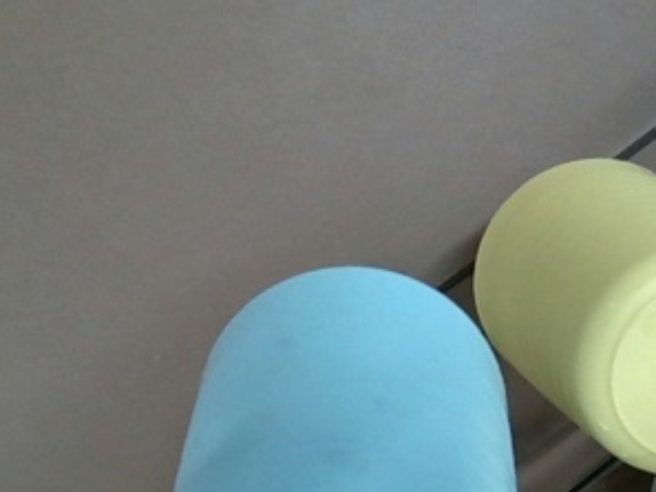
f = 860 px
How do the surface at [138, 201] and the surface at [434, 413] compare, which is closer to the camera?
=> the surface at [434, 413]
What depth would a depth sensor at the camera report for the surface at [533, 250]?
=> 0.225 meters
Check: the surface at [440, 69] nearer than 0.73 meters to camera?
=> yes
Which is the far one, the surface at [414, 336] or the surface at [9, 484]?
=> the surface at [9, 484]
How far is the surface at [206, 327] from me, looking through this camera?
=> 0.353 meters
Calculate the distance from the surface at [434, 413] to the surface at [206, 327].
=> 0.219 meters
